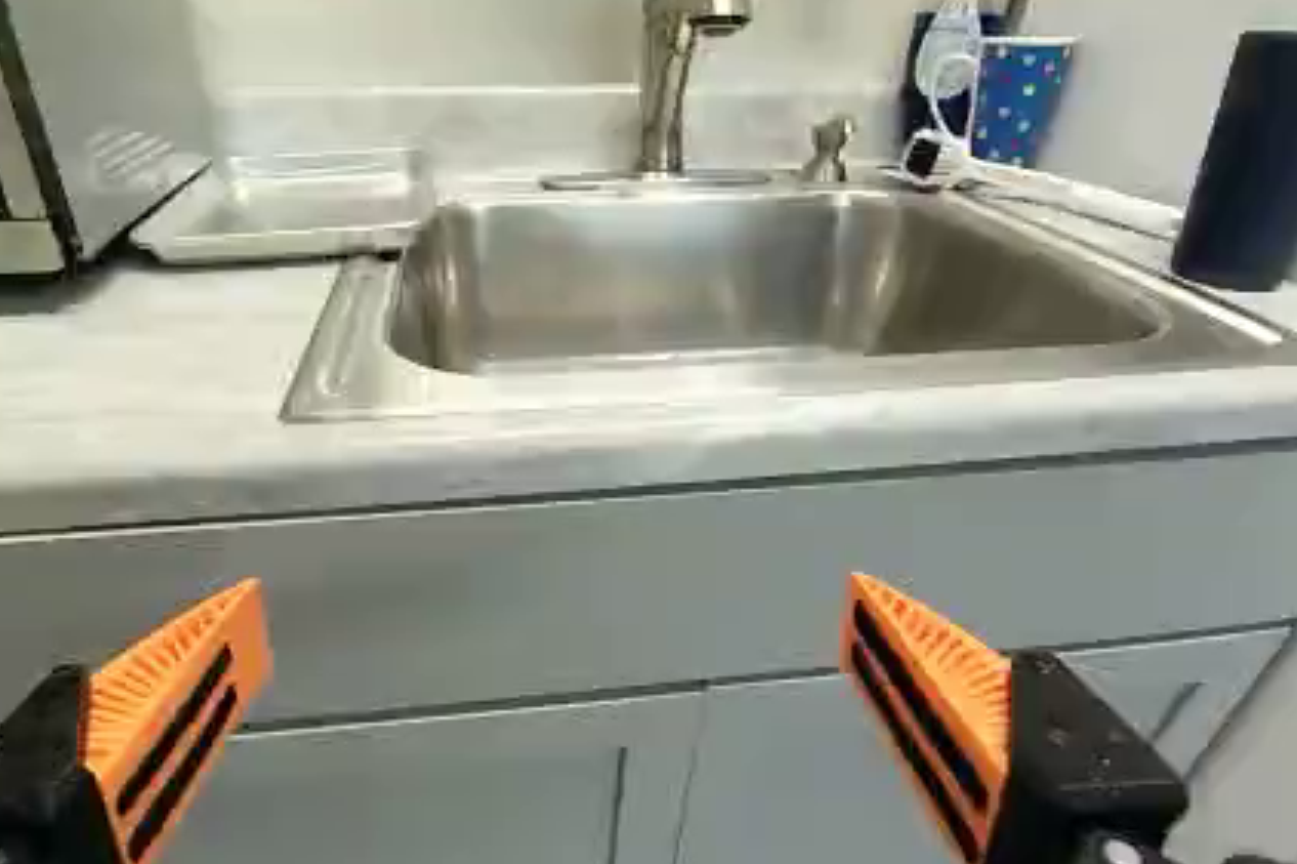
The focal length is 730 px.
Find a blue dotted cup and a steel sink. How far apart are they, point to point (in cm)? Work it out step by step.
Blue dotted cup: at (1018, 96), depth ≈ 74.4 cm
Steel sink: at (766, 296), depth ≈ 83.3 cm
Gap in the image plane ≈ 30.0 cm
Depth gap = 83.3 − 74.4 = 8.9 cm
Straight-line distance = √(gap in the image plane² + depth gap²) = √(30.0² + 8.9²) = 31.3 cm
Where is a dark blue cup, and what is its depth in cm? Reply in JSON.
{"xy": [1286, 161], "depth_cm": 48.1}
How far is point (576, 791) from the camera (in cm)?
52.3
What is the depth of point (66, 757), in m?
0.11
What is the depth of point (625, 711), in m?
0.48
